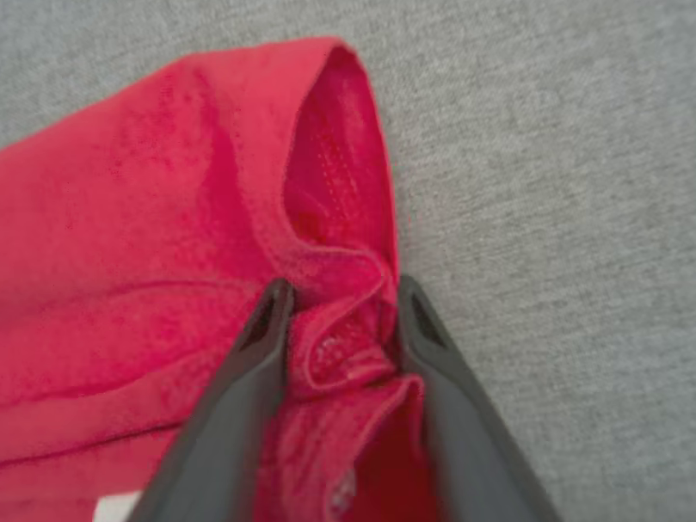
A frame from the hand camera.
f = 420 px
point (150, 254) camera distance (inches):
3.8
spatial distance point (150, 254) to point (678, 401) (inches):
4.6
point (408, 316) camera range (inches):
3.3
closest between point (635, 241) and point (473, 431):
point (473, 431)
